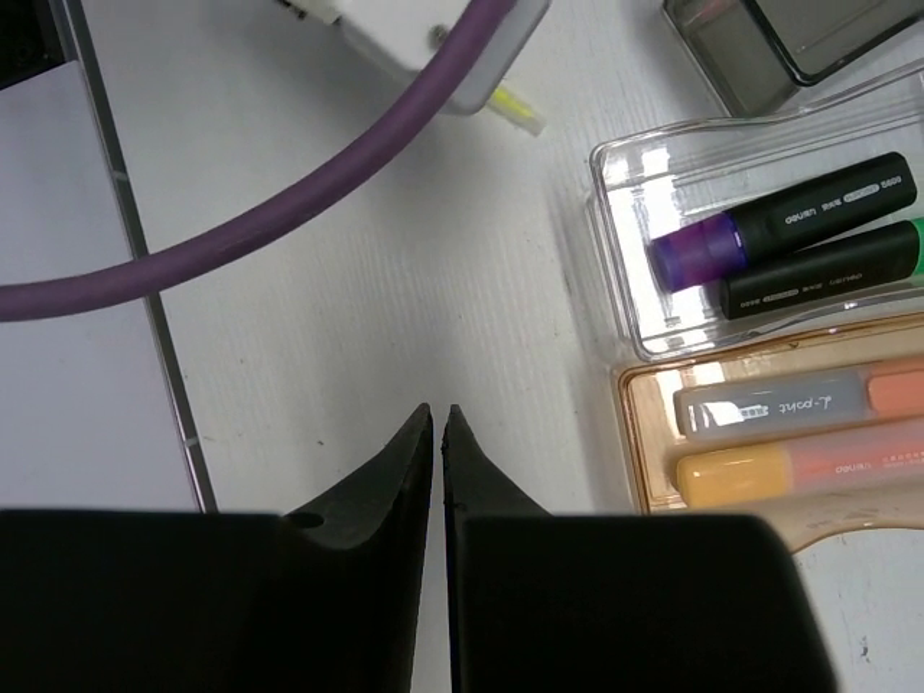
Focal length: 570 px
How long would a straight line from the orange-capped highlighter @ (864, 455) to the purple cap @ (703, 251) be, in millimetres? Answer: About 108 millimetres.
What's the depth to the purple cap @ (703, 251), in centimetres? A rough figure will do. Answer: About 24 centimetres.
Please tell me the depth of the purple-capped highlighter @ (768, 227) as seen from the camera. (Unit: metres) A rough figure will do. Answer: About 0.23 metres.
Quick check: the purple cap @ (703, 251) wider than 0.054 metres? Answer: No.
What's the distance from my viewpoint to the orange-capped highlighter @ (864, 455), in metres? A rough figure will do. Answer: About 0.23 metres.
